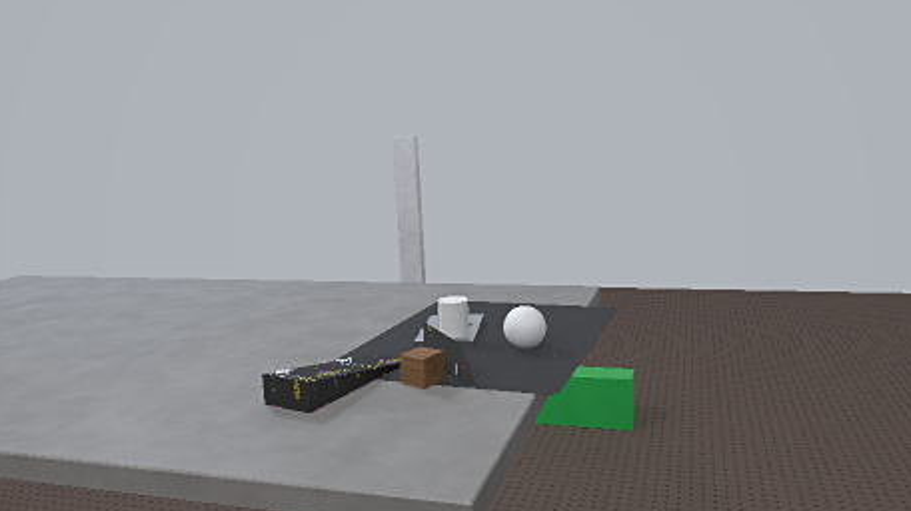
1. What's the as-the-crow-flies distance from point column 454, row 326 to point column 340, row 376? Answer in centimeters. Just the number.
22.0
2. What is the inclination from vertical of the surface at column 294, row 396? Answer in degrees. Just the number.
0
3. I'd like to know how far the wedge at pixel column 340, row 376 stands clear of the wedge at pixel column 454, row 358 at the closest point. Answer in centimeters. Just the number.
1.6
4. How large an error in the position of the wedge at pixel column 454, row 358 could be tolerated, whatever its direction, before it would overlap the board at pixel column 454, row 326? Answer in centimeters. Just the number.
3.6
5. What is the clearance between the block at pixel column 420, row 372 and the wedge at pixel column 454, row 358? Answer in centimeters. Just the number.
1.2
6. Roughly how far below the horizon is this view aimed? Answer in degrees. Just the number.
10
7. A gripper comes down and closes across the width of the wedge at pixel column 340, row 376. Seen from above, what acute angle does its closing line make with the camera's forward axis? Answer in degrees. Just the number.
59
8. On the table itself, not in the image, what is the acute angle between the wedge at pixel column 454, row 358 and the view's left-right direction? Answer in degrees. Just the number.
66
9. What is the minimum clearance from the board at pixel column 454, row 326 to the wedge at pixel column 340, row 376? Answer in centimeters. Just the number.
4.4
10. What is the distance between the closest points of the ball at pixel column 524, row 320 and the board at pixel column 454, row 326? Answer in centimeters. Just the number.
4.6
